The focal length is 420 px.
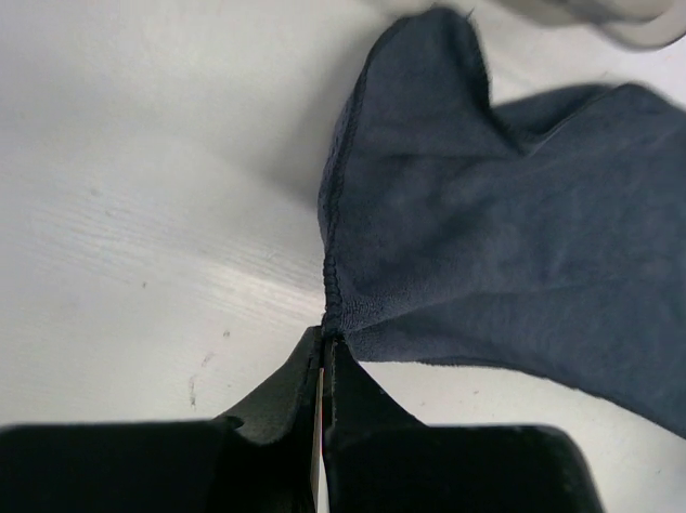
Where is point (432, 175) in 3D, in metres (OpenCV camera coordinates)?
(0.061, -0.054, 0.284)

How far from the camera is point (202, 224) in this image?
264 mm

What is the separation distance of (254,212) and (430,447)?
250mm

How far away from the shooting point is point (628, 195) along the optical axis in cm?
33.0

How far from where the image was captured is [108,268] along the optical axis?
25.7 cm

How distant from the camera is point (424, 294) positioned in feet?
0.960

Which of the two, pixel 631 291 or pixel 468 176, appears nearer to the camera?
pixel 468 176

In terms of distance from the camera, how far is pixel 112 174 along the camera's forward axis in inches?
9.57

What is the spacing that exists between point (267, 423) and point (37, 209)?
23.7cm

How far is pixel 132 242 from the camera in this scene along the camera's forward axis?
0.256m

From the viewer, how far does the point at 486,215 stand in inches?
11.66

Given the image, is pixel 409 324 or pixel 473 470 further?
pixel 409 324

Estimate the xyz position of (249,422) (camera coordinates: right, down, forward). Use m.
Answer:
(-0.015, 0.028, 0.070)

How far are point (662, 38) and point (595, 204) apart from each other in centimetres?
13.3

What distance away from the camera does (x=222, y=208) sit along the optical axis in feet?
0.868

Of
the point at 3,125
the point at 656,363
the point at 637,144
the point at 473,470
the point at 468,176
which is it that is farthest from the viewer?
the point at 656,363

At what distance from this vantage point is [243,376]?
300 mm

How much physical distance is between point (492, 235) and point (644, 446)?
35.9 centimetres

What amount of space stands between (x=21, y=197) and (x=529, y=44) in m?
0.331

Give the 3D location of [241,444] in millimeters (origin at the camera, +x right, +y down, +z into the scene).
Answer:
(-9, 17, 39)

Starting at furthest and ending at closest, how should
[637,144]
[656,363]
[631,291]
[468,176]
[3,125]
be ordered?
[656,363] → [631,291] → [637,144] → [468,176] → [3,125]

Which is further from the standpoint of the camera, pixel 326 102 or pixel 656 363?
pixel 656 363

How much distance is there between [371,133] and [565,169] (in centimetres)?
15.4
